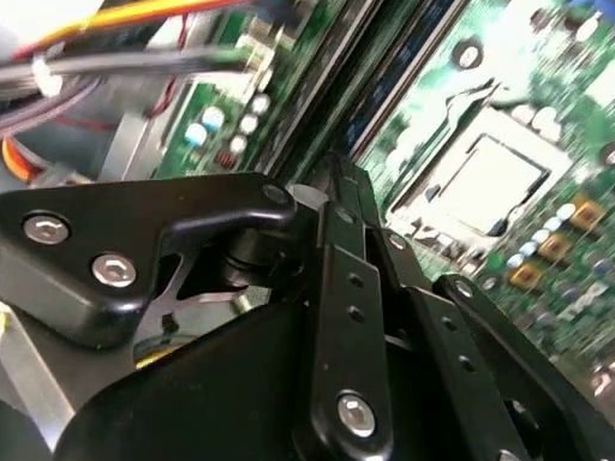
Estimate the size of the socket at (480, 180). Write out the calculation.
Physical span ~ 5.4 cm
Edges: (447, 237), (516, 122)
Span in the image = sqrt((516 - 447)**2 + (237 - 122)**2) = 134 px
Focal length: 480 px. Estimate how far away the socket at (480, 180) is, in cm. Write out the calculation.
Depth = focal length * physical span / span in the image = 480 * 5.4 / 134 = 19.3 cm
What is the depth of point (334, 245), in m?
0.10
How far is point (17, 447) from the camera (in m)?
0.21
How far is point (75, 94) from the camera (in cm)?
13.5
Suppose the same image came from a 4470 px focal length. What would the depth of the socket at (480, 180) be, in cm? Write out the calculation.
Depth = focal length * physical span / span in the image = 4470 * 5.4 / 134 = 180.1 cm
